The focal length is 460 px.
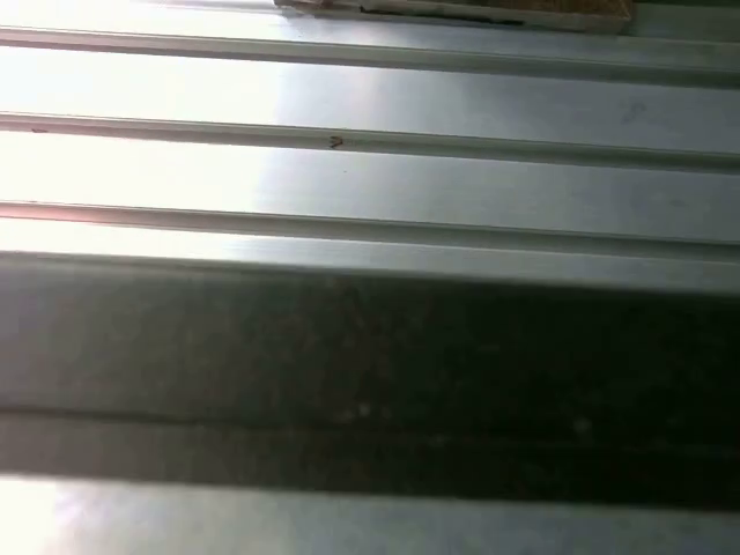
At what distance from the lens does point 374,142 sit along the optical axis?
203mm

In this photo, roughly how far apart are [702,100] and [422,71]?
0.127m

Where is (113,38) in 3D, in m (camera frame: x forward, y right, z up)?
(0.204, -0.114, 0.110)

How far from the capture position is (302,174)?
19.6 cm

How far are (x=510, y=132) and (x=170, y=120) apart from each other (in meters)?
0.149

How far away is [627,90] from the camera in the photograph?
205 mm

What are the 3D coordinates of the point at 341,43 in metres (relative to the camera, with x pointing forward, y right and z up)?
(0.206, -0.012, 0.108)

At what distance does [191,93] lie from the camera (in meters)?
0.202

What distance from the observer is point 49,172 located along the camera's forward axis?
0.632 ft

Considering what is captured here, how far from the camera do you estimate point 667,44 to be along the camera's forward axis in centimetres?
20.7

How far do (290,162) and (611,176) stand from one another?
13.9 cm

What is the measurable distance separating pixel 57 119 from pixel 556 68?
222 millimetres

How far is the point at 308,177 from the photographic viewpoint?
0.641 ft

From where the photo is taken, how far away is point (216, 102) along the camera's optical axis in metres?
0.201

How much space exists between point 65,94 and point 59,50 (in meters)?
0.023

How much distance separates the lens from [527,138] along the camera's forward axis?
201mm

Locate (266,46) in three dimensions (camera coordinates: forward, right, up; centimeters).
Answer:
(20.6, -4.5, 10.7)

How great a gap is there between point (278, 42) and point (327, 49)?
0.074 feet
